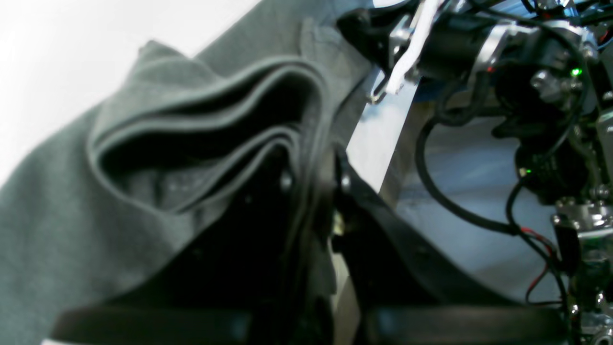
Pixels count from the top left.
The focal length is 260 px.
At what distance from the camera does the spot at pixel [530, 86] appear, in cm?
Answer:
20.0 centimeters.
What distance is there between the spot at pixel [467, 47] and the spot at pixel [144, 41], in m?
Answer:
0.240 meters.
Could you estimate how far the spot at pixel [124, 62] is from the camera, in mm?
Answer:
142 millimeters.
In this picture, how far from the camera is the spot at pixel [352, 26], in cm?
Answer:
27.5 centimeters.
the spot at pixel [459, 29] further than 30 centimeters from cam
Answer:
Nope.
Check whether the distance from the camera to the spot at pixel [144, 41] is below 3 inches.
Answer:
Nope.
